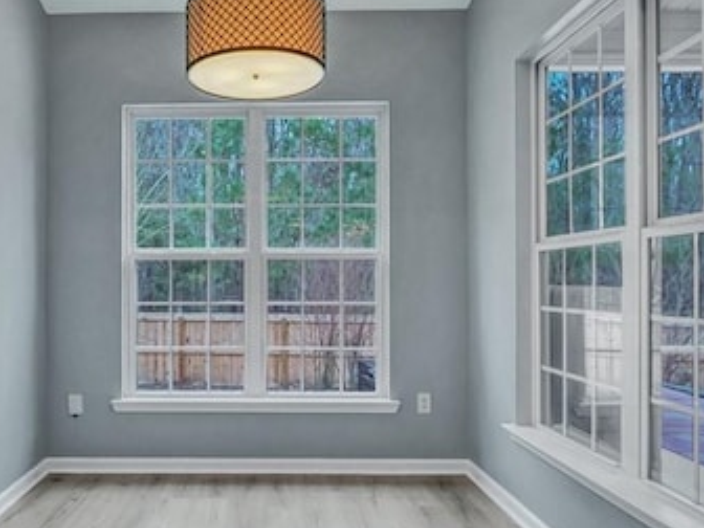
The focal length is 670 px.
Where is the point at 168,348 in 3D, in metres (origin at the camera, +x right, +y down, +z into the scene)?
(-1.14, 0.53, 4.03)

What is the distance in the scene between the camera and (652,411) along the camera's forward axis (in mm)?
2492

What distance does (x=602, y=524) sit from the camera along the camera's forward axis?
2571mm

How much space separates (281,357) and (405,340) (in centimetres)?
76

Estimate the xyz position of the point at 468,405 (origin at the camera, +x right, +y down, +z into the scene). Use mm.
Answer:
(676, 853, 4157)

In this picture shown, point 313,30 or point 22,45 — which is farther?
point 22,45

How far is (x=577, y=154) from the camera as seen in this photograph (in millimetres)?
3096

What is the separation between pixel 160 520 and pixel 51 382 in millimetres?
1275

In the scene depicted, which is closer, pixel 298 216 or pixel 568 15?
pixel 568 15

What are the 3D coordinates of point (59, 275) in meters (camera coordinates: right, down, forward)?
(-1.78, 0.07, 3.87)

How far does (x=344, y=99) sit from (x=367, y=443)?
6.82ft

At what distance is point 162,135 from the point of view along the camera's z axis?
13.3ft

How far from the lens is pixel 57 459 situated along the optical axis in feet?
12.5

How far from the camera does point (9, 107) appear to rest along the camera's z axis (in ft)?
10.8

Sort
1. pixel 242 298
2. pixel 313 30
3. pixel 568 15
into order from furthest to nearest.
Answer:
pixel 242 298
pixel 568 15
pixel 313 30

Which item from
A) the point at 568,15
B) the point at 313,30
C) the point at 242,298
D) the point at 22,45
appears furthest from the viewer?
the point at 242,298

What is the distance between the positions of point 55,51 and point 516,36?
2638 mm

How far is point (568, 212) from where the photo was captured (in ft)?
10.4

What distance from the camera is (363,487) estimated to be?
3.81 m

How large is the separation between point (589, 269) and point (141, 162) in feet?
8.53

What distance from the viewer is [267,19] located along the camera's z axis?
2.13 meters

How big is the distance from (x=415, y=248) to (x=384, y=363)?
0.73 meters

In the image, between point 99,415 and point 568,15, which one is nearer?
point 568,15
